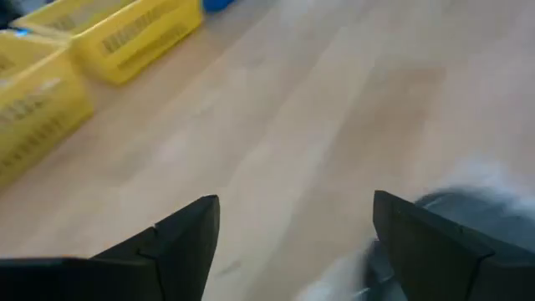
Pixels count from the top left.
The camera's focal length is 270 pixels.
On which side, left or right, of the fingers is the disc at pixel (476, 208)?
right
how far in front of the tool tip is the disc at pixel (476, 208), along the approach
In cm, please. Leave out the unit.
1.7
